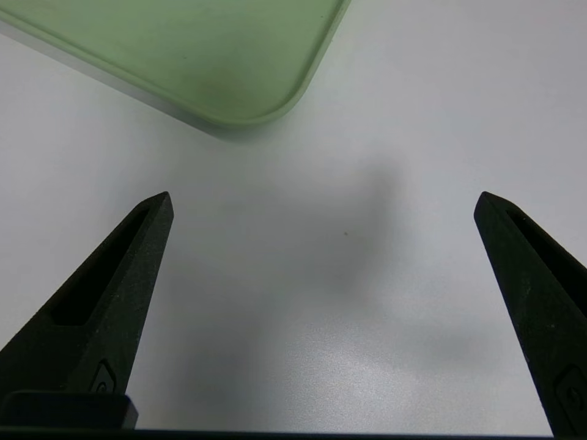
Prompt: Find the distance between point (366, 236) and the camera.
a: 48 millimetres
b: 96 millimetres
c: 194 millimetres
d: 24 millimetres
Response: c

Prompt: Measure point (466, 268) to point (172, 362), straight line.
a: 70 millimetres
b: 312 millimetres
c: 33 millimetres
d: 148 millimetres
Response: d

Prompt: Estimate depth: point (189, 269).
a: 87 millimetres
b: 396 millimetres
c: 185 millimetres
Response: c

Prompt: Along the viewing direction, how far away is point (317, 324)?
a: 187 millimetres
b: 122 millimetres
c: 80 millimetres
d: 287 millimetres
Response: a

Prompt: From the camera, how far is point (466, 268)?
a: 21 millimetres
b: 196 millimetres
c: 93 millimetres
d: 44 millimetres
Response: b

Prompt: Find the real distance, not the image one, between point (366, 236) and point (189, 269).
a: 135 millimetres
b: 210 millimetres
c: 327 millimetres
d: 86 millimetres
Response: d

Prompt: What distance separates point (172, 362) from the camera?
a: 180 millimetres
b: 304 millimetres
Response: a

